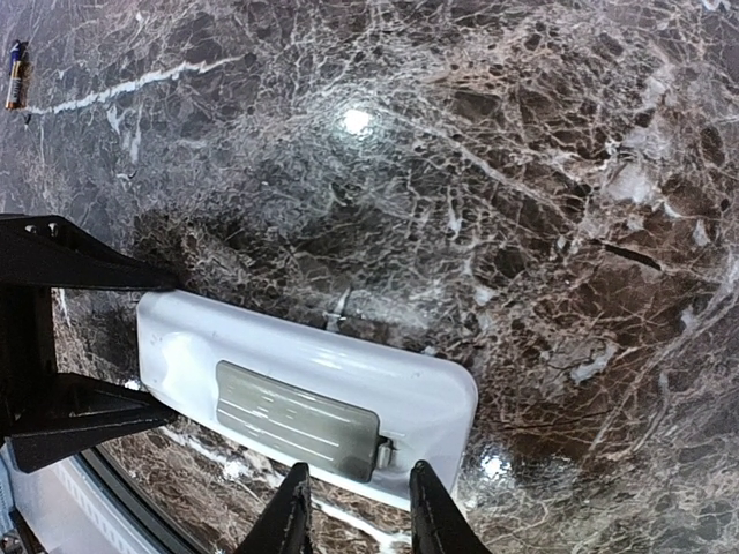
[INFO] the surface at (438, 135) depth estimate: 10.5cm
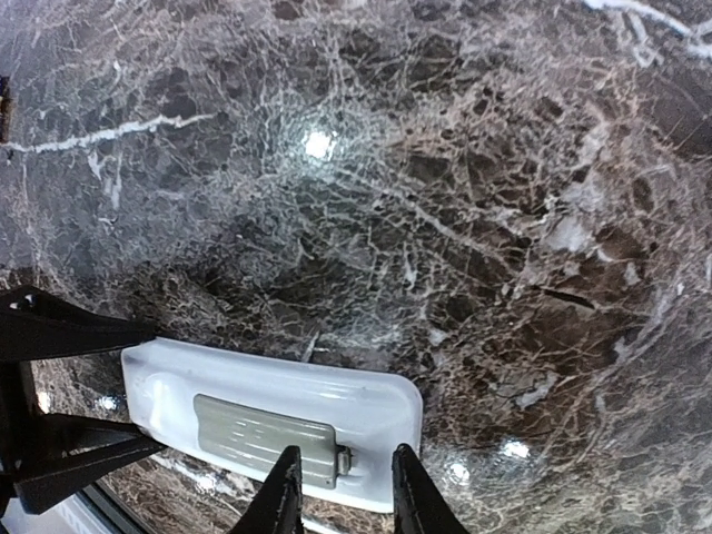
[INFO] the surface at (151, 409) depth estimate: 13.8cm
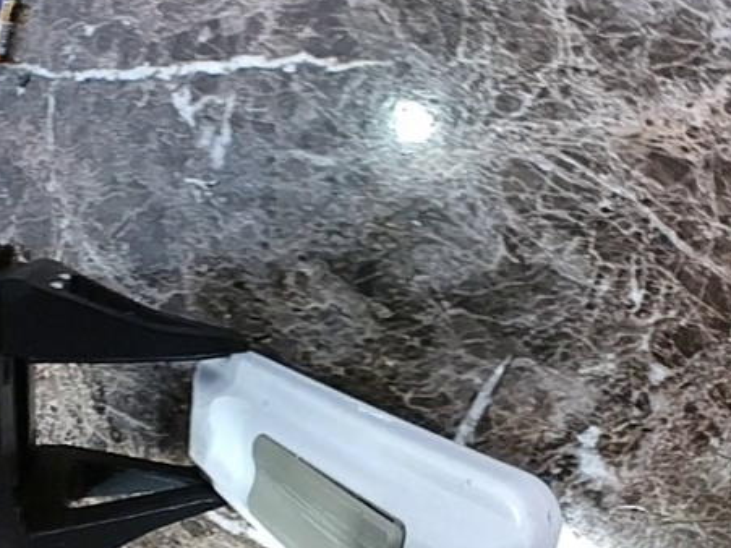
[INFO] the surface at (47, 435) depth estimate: 24.9cm
